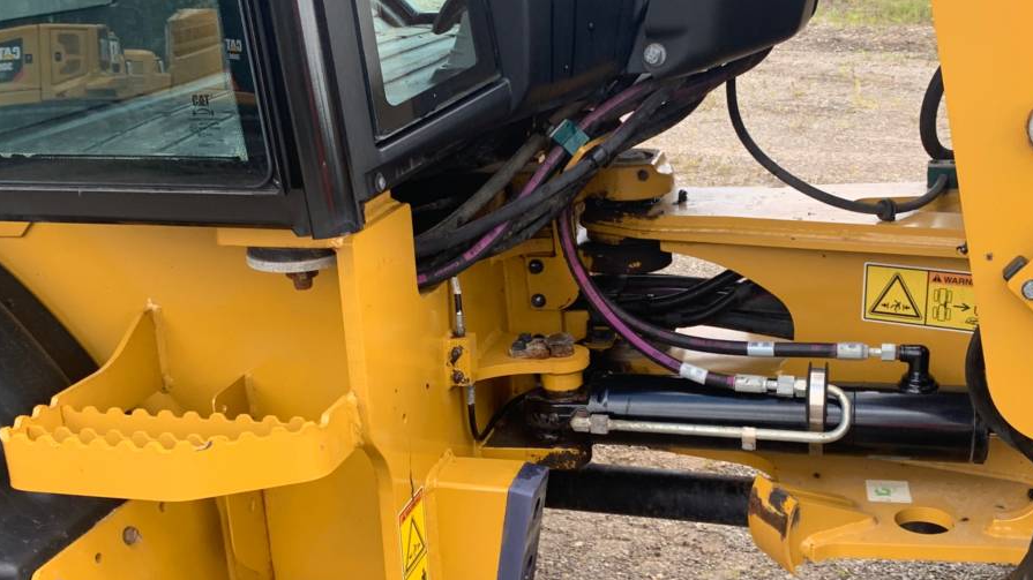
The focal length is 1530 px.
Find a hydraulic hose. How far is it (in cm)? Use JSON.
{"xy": [813, 190], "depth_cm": 215.3}
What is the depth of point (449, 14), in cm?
158.3
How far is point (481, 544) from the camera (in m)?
1.793
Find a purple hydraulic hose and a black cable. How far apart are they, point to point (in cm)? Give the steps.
Purple hydraulic hose: pixel (539, 178), depth ≈ 180.8 cm
Black cable: pixel (566, 182), depth ≈ 177.9 cm
Gap in the image plane ≈ 3.2 cm
Depth gap = 180.8 - 177.9 = 2.9 cm
Distance = √(gap in the image plane² + depth gap²) = √(3.2² + 2.9²) = 4.3 cm
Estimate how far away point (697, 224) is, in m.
2.059
